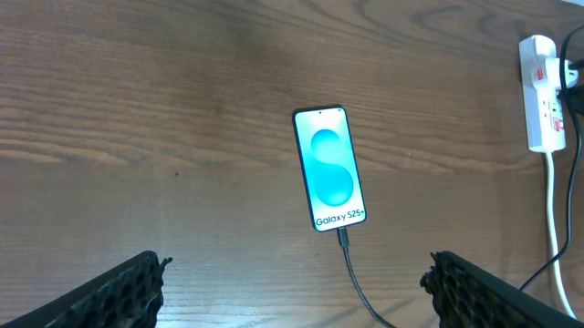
Reading the picture downward from its upper edge, which comes last, the phone at pixel (321, 122) or the white adapter at pixel (540, 63)?
A. the phone
B. the white adapter
A.
Suppose a caption reads 'the white adapter at pixel (540, 63) appears on the right side of the phone at pixel (321, 122)'. Is the caption correct?
A. yes
B. no
A.
If the white adapter at pixel (540, 63) were nudged slightly to the left in the image, would the gap between it and the phone at pixel (321, 122) in the photo shrink?
A. no
B. yes
B.
In a y-up frame laid over the photo, is the y component of the offset vector from the phone at pixel (321, 122) toward the white adapter at pixel (540, 63) negative or positive?
A. positive
B. negative
A.
